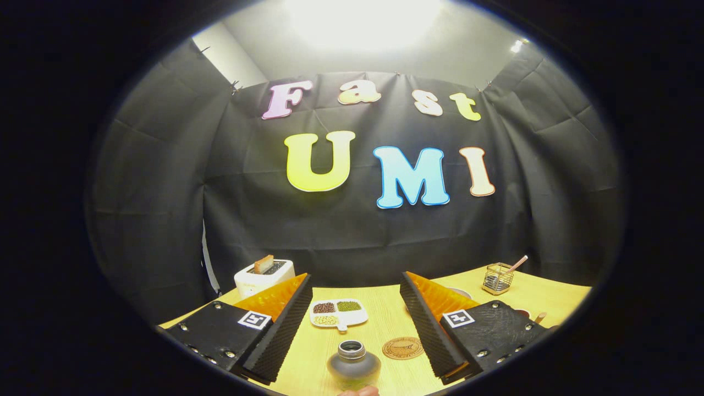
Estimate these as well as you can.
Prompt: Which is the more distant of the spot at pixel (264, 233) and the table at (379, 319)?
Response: the spot at pixel (264, 233)

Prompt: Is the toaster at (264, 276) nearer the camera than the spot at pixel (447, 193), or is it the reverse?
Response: the toaster at (264, 276)

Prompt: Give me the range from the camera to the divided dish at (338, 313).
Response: 405 millimeters

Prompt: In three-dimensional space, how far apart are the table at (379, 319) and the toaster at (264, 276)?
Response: 320 millimeters

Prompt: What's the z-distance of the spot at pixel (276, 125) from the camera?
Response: 713 millimeters

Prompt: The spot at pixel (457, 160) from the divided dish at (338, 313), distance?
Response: 858 millimeters

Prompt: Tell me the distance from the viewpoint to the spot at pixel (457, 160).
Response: 746 millimeters

